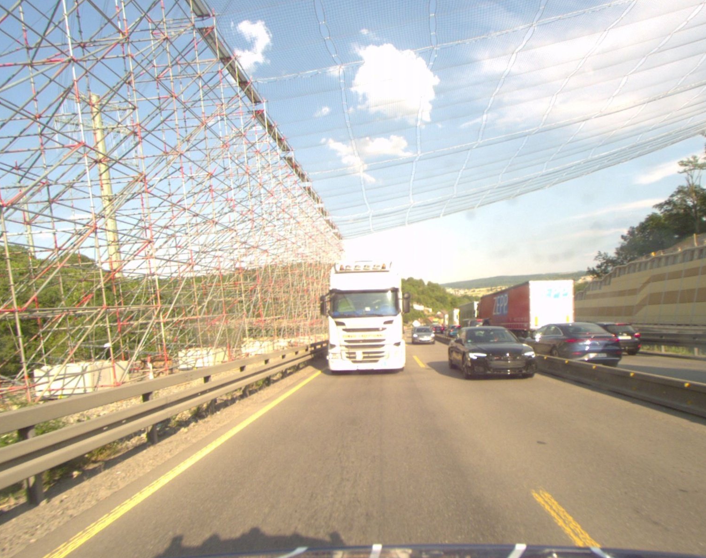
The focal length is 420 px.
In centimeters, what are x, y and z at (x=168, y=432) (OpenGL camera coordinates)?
(-292, -246, -669)

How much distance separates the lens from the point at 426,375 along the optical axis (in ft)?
43.9

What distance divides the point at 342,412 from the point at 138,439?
156 inches

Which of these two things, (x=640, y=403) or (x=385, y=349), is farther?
(x=385, y=349)

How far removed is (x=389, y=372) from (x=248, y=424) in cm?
798

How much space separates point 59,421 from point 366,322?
9380 mm

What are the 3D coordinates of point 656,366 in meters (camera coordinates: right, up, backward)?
(10.41, -2.96, -13.66)

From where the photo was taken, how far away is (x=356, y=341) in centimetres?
1293

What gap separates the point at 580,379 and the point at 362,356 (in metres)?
6.08

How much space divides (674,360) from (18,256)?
75.3 feet

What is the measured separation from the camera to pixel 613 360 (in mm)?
11593

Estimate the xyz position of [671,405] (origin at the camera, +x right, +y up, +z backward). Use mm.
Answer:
(5314, -2096, -6551)

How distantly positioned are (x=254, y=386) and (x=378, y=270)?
262 inches

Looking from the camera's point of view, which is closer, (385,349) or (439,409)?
(439,409)

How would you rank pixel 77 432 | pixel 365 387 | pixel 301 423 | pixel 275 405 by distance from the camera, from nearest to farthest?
pixel 77 432 < pixel 301 423 < pixel 275 405 < pixel 365 387

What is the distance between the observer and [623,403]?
25.4 ft

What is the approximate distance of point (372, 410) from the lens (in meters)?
8.11

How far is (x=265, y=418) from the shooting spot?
7780mm

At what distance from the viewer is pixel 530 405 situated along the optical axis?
308 inches

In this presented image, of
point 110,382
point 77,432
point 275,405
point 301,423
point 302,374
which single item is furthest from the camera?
point 302,374

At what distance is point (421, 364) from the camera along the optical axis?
17.1 meters

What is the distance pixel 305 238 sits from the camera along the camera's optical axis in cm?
4223
